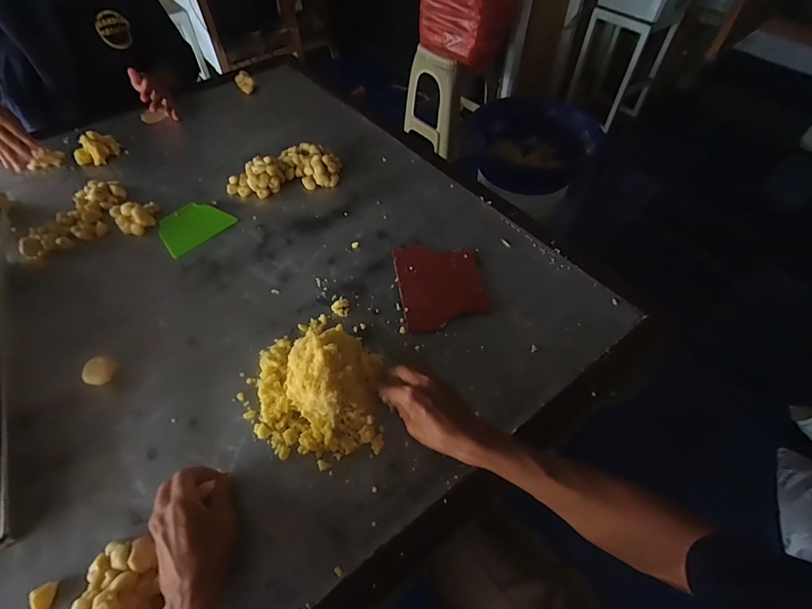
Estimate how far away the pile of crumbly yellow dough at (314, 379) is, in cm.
53.6
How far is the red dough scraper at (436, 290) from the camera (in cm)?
67.7
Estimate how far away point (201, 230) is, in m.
0.759
